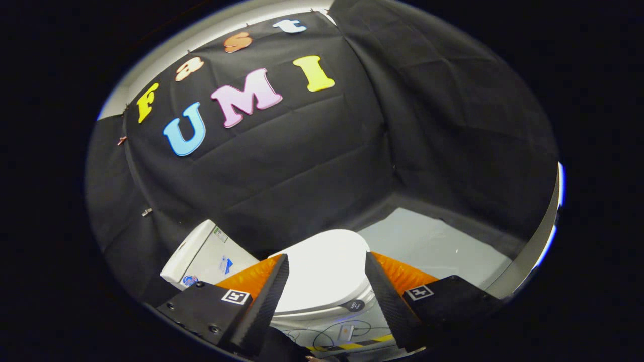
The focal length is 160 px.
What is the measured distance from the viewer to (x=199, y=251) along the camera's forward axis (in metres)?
0.359

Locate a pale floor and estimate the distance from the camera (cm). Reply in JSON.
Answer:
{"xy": [443, 246], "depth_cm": 59.7}

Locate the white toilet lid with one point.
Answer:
(324, 269)

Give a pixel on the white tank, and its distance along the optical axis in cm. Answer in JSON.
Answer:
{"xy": [201, 254], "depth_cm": 35.8}

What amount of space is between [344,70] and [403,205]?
107.1 cm

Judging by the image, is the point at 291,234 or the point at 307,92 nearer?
the point at 307,92

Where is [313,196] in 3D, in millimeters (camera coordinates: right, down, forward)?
(-84, 63, 985)

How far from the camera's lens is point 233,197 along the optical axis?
2.866ft

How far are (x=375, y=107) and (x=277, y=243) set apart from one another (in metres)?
1.204

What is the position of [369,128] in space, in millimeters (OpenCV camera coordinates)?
(250, -401, 895)

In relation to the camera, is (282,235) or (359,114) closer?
(359,114)

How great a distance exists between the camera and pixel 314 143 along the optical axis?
86.2 centimetres

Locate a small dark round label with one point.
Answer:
(356, 305)

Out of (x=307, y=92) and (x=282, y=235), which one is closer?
(x=307, y=92)

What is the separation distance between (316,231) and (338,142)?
67.4cm

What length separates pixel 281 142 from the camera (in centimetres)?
82.1

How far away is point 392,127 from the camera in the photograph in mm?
854

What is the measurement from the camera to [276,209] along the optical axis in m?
0.966

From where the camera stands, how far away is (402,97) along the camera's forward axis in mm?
691

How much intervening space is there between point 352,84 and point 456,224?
1.071 meters

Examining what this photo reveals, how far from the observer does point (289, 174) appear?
35.47 inches
